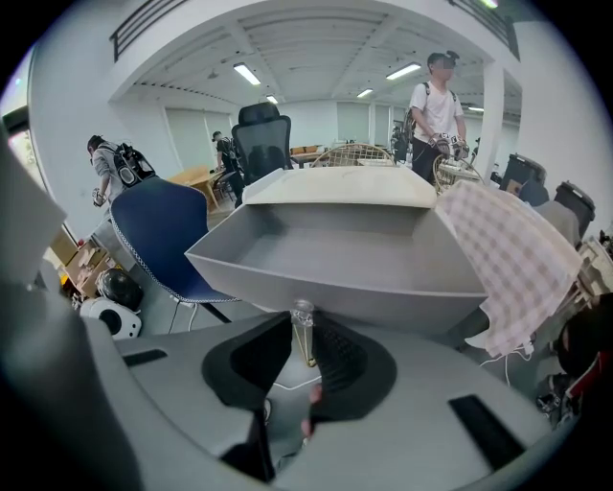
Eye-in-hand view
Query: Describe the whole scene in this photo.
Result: A wide-angle view shows a bright indoor room with white walls, ceiling lights, chairs and various items around the edges. An open grey drawer is in front of the gripper, and a few people are standing or working in the background.
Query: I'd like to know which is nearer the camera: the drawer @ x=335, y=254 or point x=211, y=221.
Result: The drawer @ x=335, y=254
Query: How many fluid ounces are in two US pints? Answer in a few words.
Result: 32 US fluid ounces
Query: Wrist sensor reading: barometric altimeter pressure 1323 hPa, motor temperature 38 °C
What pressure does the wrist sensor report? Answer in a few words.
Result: 1323 hPa
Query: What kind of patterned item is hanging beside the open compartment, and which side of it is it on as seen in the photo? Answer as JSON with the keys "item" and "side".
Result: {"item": "checked cloth", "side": "right"}
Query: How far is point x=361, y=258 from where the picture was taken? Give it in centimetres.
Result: About 15.7 centimeters
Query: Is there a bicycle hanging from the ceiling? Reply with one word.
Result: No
